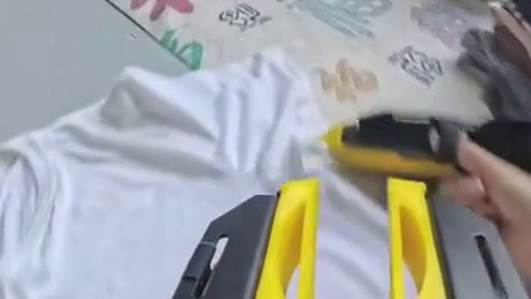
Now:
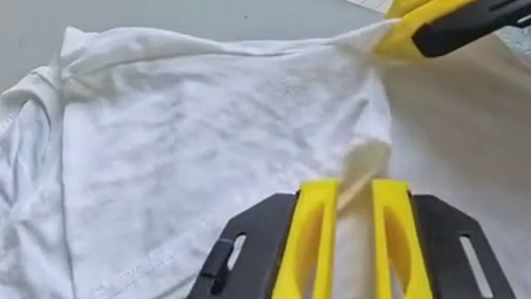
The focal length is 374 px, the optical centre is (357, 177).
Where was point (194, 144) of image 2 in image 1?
[161, 266]
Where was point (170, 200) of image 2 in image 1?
out of view
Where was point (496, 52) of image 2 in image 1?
hidden
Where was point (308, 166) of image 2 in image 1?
out of view
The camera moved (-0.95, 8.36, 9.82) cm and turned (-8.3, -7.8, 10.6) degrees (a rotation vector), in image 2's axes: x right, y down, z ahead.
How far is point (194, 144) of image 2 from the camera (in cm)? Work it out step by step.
Match in image 1: (161, 266)
Lens distortion: too large to triangulate
Estimated depth ~ 24.0 cm
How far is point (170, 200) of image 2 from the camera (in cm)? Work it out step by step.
Match in image 1: out of view, so can't triangulate
Estimated depth ~ 22.2 cm
